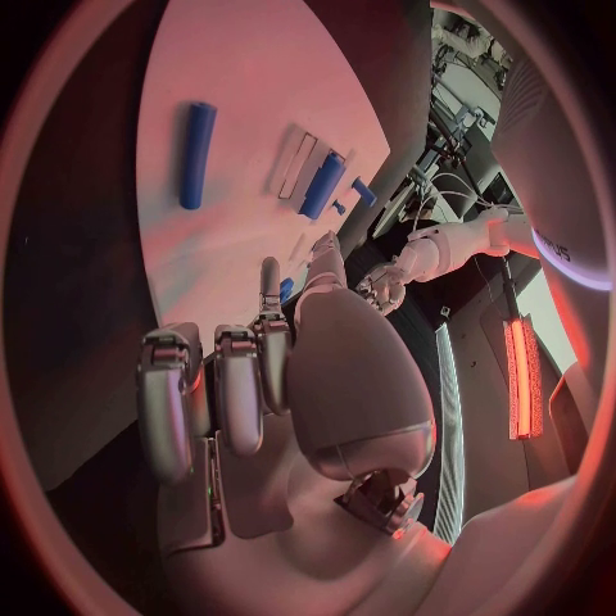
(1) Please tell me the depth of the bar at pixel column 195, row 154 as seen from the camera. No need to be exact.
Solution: 65 millimetres.
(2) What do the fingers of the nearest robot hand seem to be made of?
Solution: They seem to be made of smooth metal or metallic-looking plastic.
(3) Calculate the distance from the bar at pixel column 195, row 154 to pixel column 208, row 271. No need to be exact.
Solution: 107 millimetres.
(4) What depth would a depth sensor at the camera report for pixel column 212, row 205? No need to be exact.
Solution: 113 millimetres.
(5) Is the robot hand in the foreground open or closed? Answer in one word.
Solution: Open
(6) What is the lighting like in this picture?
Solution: Dim, with a reddish-pink tint
